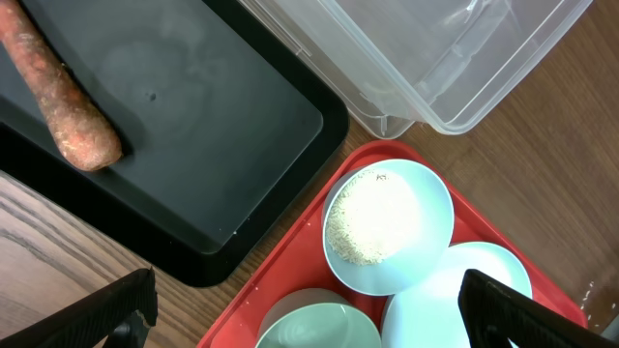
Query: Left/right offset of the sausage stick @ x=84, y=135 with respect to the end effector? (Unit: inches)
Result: 6.0 in to the left
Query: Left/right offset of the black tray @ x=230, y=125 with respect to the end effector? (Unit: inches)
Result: 2.6 in to the left
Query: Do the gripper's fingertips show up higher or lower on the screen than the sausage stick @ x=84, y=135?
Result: lower
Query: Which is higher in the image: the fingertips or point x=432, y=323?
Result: the fingertips
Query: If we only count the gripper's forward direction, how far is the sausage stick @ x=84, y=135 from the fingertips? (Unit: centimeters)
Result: ~13.0 cm
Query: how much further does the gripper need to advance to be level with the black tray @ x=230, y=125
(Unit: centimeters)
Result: ~18.3 cm
